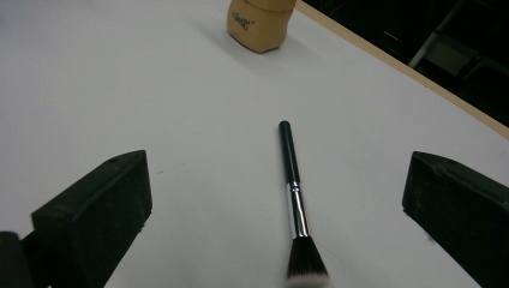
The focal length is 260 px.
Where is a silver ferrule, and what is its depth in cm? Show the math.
Location: (295, 202)
Opposite edges: (292, 183), (300, 235)
Size in pixels = √((300 − 292)² + (235 − 183)²) = 53 px
True size ≈ 4.2 cm
Distance from the camera = focal length × true size / size in pixels = 260 × 4.2 / 53 = 20.6 cm
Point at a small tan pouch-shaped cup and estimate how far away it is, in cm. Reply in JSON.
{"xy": [258, 17], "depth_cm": 31.5}
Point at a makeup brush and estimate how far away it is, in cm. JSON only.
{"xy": [307, 275], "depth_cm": 16.1}
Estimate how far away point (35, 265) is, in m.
0.053
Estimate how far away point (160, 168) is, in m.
0.207
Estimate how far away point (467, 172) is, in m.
0.073
